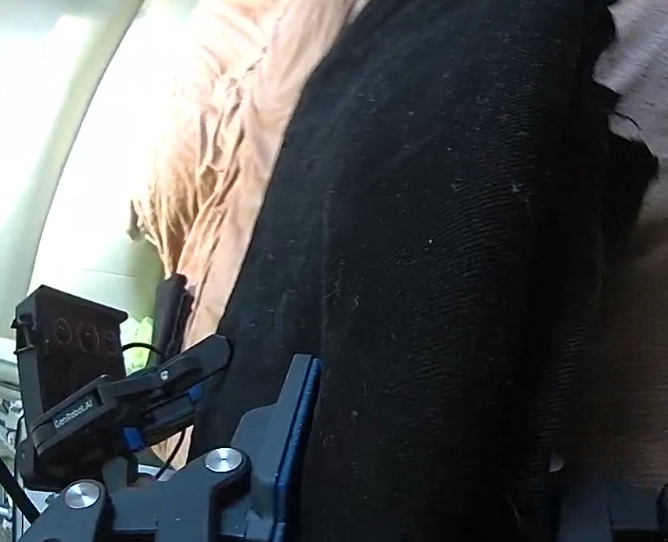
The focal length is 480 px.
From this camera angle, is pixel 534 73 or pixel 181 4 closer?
pixel 534 73

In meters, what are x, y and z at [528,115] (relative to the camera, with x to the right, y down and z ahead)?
(0.031, -0.025, 0.072)

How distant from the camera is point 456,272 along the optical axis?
0.241ft

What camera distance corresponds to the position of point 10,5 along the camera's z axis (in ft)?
4.113

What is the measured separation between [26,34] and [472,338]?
5.845 feet

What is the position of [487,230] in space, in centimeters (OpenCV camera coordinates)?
(2.3, -0.6, 7.2)

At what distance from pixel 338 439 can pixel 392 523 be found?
1.9 centimetres

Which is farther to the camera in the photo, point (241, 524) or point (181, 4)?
point (181, 4)

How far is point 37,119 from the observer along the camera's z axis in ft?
4.103

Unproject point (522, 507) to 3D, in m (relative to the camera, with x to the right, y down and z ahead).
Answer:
(0.028, 0.037, 0.066)

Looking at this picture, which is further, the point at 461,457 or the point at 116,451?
the point at 116,451

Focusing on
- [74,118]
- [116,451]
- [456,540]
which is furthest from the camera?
[74,118]

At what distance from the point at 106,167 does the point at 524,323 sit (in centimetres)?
142.1

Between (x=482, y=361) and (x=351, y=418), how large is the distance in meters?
0.026

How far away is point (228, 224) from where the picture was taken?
1.538ft

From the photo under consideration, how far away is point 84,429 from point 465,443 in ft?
0.655

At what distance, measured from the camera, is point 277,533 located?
73 mm

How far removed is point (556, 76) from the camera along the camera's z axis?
2.83 inches

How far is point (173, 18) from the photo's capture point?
56.20 inches

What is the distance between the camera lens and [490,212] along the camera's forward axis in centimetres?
7.2

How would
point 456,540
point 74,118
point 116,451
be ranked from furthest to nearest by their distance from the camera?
1. point 74,118
2. point 116,451
3. point 456,540

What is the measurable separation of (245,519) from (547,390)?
5.5 cm

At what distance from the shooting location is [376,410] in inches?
3.06
